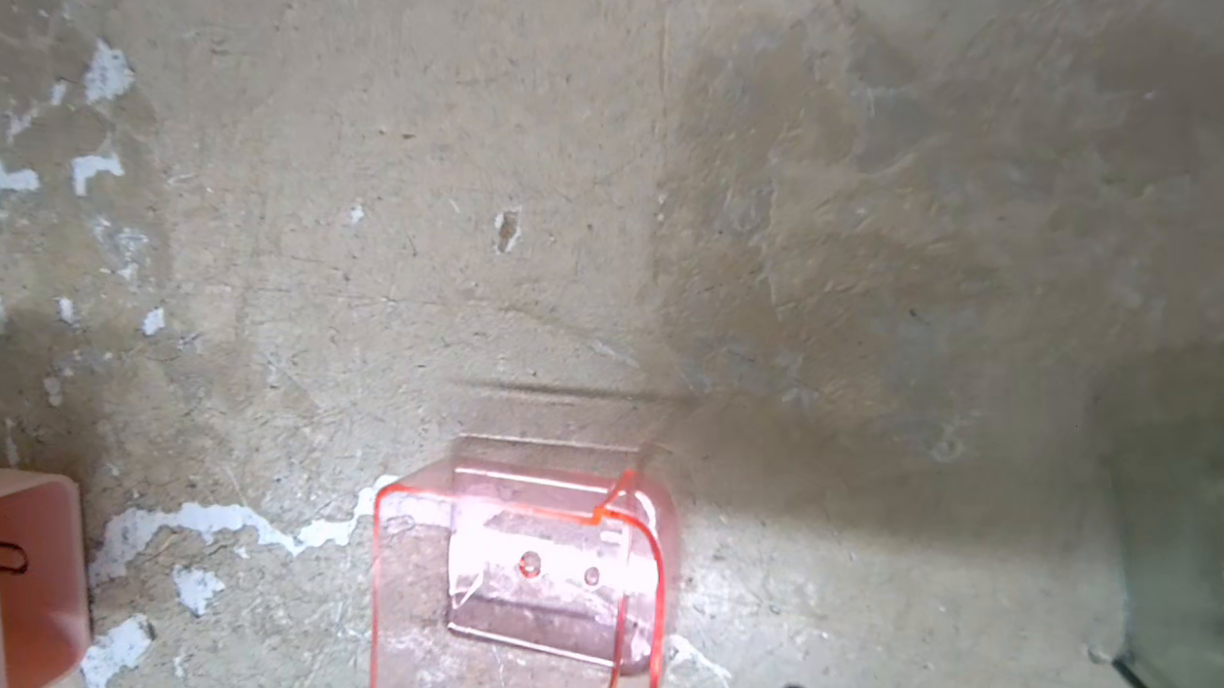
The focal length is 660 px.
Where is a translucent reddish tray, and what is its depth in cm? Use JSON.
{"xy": [525, 537], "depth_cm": 16.1}
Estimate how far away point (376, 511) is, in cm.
16.7
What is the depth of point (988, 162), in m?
0.132
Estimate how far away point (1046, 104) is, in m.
0.129
